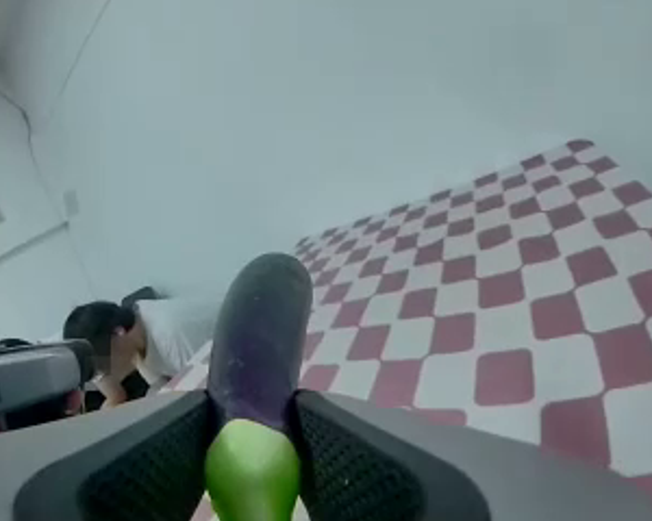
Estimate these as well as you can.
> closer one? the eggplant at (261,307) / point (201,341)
The eggplant at (261,307)
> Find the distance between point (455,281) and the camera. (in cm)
58.0 cm
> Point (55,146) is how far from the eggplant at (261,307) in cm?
233.3 cm
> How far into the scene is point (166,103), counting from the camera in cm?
114.8 cm
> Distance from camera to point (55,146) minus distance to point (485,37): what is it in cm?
82.5 cm
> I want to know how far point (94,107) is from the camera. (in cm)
129.2 cm
